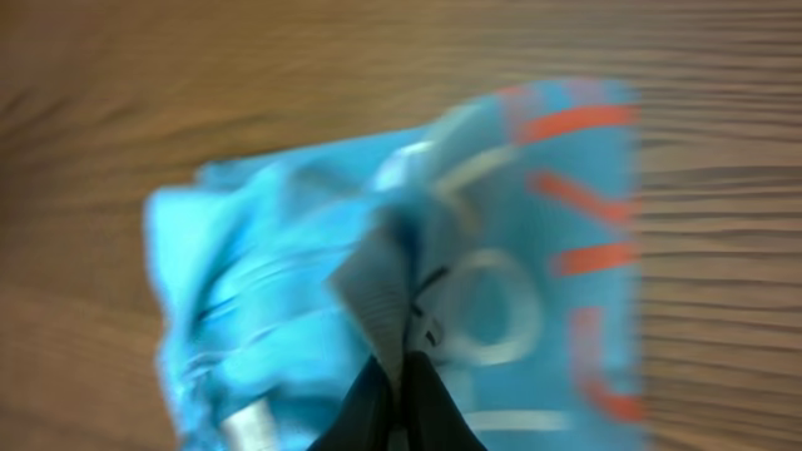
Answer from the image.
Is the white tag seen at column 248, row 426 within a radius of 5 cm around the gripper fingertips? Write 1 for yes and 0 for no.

0

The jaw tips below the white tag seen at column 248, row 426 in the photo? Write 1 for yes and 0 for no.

0.

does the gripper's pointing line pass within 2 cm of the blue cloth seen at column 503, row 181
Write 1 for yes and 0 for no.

0

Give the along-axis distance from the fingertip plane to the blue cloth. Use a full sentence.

The approach-axis offset between the TCP and the blue cloth is 8.9 cm.

